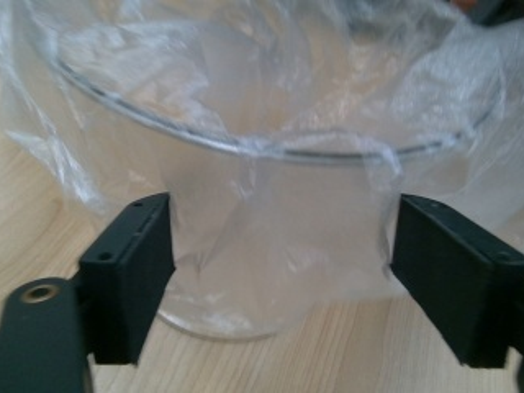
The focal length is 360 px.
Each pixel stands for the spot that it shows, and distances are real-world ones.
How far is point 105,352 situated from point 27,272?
0.176m

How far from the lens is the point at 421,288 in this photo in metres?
0.092

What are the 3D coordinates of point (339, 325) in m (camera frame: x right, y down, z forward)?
(0.049, 0.081, 0.226)

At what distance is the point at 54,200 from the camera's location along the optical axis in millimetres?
244

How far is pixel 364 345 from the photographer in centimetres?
22.0

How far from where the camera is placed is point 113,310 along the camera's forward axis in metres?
0.069

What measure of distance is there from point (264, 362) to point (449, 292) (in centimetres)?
14.7

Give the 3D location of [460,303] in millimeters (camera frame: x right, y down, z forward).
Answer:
(43, 23, 78)

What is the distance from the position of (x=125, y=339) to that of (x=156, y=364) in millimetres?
138

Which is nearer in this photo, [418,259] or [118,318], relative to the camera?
[118,318]

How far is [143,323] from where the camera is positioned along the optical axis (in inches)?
3.14

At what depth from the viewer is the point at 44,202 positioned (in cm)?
24.2

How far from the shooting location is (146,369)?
0.619ft

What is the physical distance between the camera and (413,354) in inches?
8.75

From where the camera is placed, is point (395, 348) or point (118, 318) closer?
point (118, 318)

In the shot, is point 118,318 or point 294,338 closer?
point 118,318

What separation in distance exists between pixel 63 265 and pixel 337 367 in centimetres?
17.8

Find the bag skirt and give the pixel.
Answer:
(290,238)
